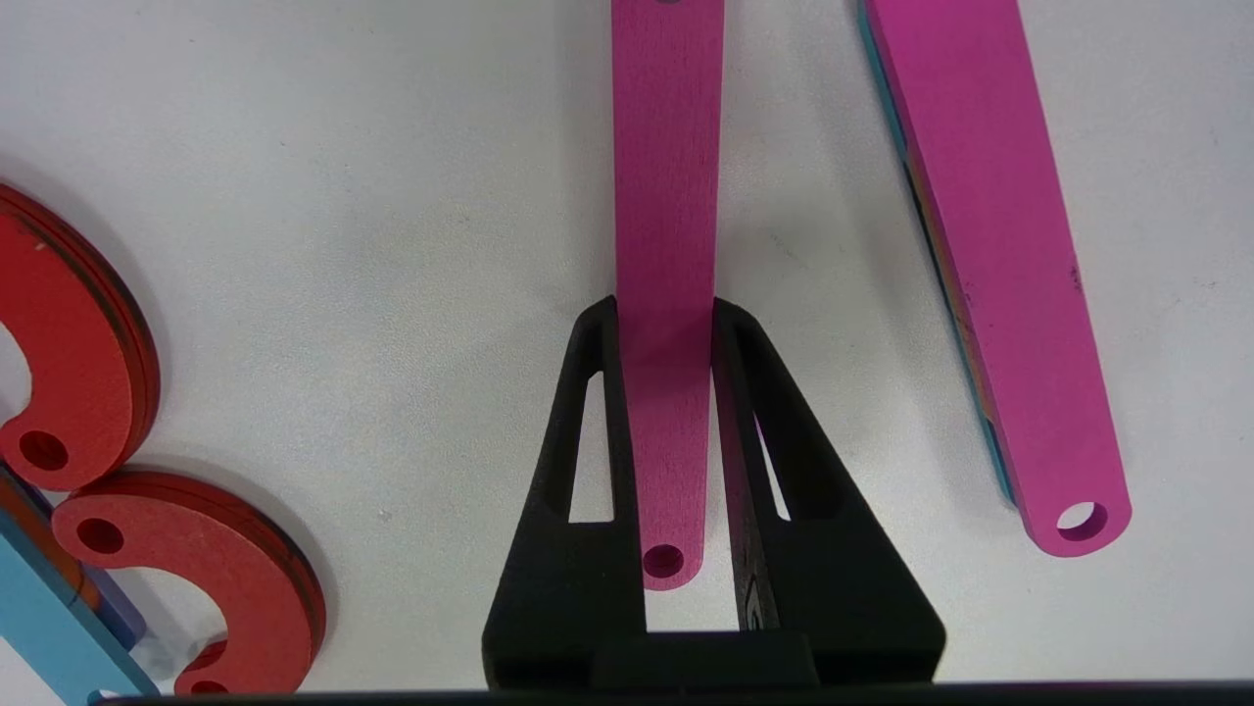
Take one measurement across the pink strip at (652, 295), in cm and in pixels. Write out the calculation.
True size ≈ 1.6 cm
Endpoints: (617, 295), (712, 295)
Size in the image = 712 - 617 = 95 px
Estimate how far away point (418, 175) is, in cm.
11.4
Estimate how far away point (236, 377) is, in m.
0.13
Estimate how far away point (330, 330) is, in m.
0.13
